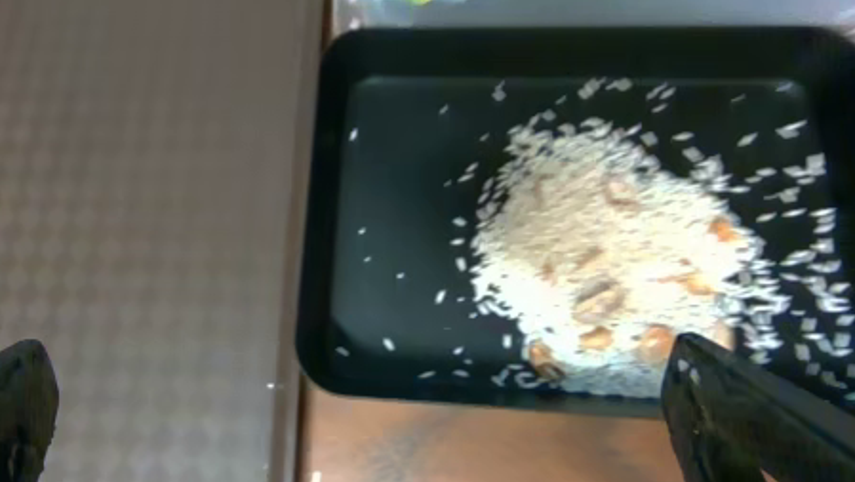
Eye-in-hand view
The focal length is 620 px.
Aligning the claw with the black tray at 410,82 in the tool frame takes 3.5 centimetres to the right and 3.3 centimetres down.
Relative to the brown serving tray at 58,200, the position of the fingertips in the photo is lower.
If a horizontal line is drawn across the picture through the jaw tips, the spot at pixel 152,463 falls below it.
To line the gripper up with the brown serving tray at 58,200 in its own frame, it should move 17.0 centimetres to the left and 9.6 centimetres down.
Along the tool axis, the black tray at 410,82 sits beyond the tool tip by 27.3 centimetres.
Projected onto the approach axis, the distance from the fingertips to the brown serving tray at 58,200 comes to 24.5 centimetres.
